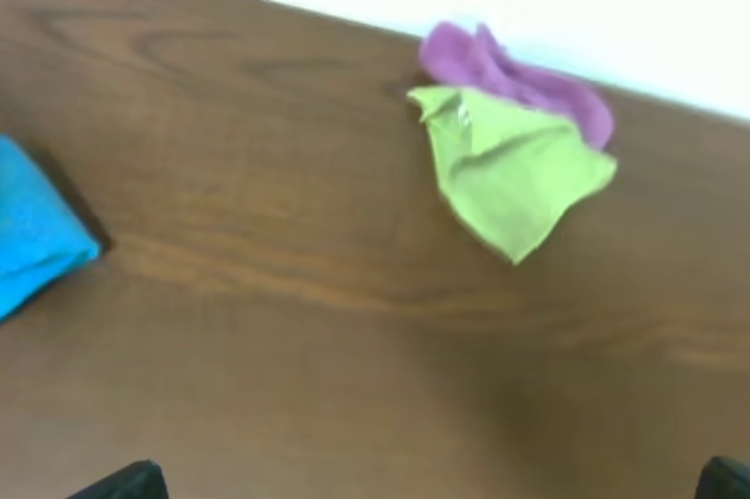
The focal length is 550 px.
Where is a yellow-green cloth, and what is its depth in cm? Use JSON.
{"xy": [519, 169], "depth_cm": 49.4}
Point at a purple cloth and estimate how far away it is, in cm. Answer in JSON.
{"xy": [464, 59], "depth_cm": 55.1}
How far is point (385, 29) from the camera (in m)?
0.60
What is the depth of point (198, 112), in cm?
49.5
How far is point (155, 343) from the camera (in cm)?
39.6
